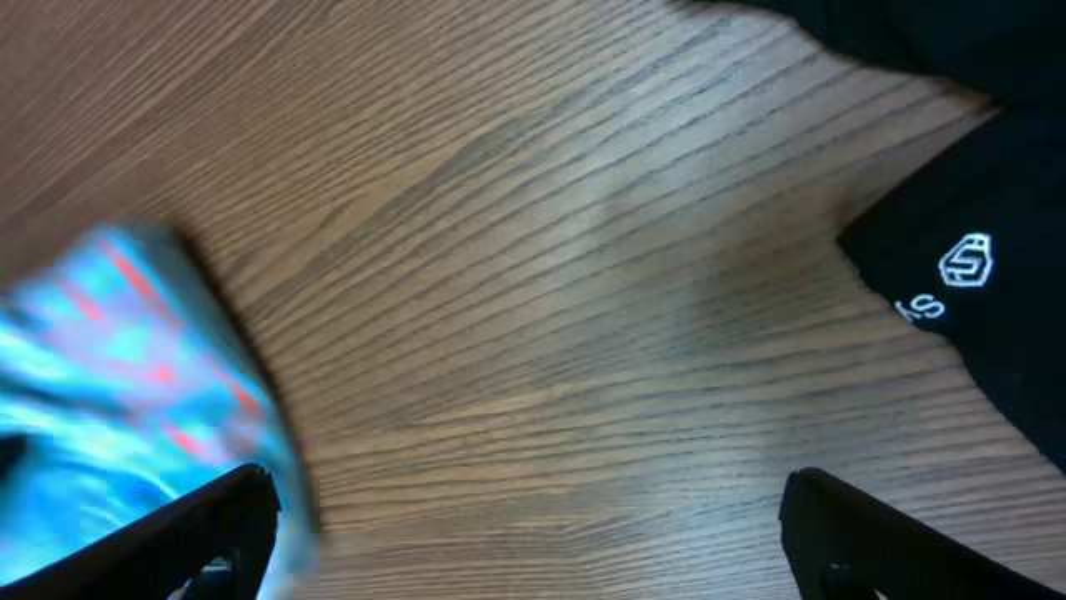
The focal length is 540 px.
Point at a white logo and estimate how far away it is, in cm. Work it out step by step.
Position in the image: (968, 260)
Edge pixels: (966, 235), (966, 287)
Span in the image = 287 - 235 = 52 px
Real span ≈ 1.7 cm
Distance from the camera = focal length * real span / span in the image = 540 * 1.7 / 52 = 17.7 cm
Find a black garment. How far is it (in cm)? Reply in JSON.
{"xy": [986, 42], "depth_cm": 16.5}
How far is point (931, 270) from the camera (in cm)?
17.9
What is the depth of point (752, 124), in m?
0.203
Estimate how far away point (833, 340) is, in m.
0.213
